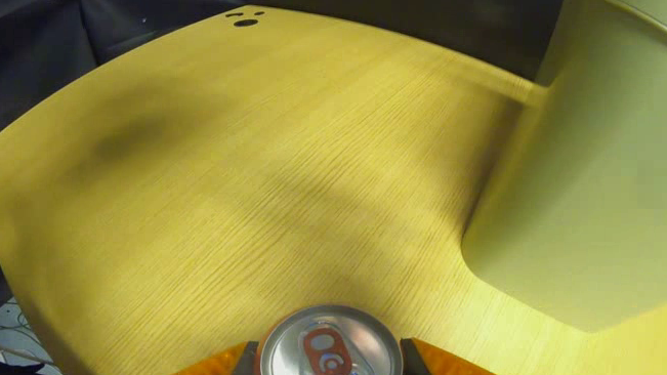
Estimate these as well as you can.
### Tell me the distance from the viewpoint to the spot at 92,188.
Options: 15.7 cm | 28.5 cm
28.5 cm

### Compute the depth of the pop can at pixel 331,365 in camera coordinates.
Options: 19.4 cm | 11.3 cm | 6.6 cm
11.3 cm

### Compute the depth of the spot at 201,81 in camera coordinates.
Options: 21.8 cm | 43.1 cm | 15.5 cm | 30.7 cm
43.1 cm

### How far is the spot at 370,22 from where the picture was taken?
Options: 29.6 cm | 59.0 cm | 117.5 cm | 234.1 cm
59.0 cm

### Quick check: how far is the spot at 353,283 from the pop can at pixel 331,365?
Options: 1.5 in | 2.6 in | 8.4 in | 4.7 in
4.7 in

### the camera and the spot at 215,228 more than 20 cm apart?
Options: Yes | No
Yes

